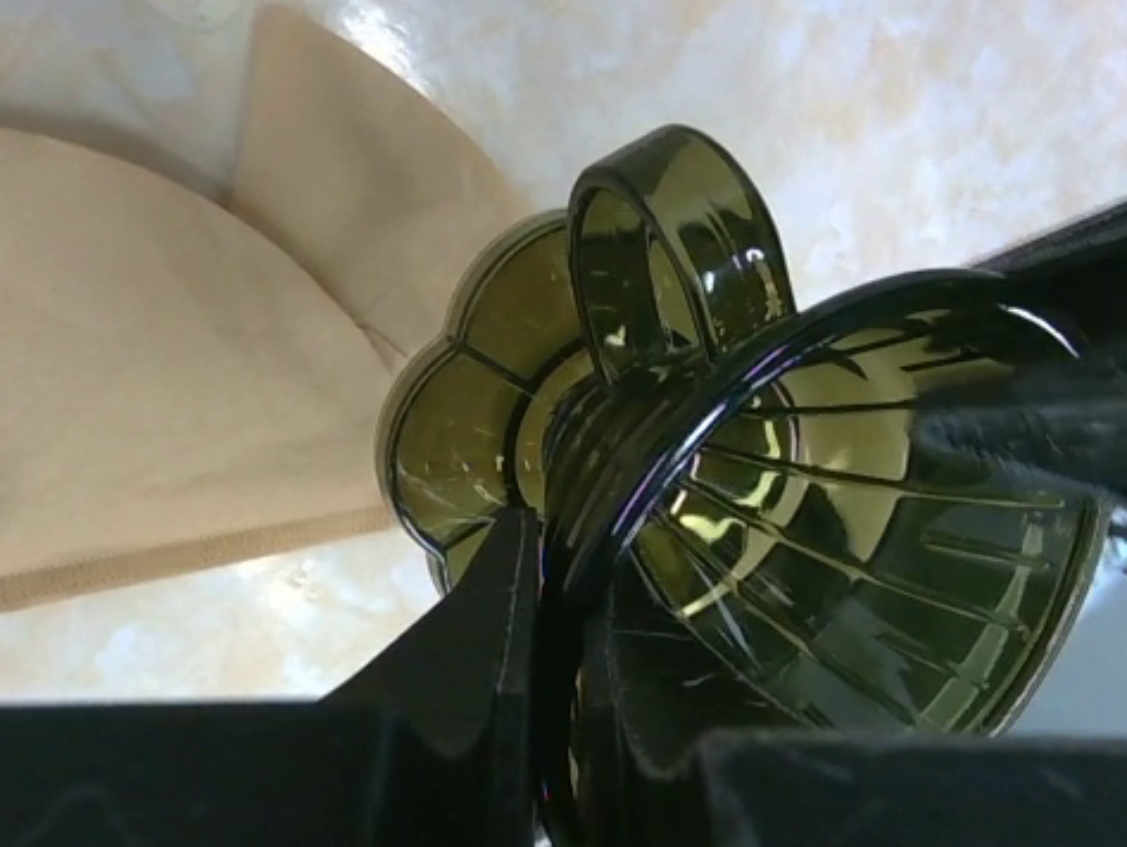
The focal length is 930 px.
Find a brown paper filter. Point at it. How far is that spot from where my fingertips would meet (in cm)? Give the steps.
Where the fingertips would meet: pixel (560, 545), depth ≈ 14.9 cm
Brown paper filter: pixel (165, 398), depth ≈ 23.5 cm
Ahead = object depth - fingertip depth = 23.5 - 14.9 = 8.6 cm
Right of the fingertips ≈ -10.0 cm
Down from the fingertips ≈ -2.6 cm
Total distance = sqrt(ahead^2 + right^2 + down^2) = sqrt(8.6^2 + (-10.0)^2 + (-2.6)^2) = 13.4 cm
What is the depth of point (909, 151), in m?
0.34
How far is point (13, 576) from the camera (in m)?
0.23
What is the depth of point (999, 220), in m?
0.37
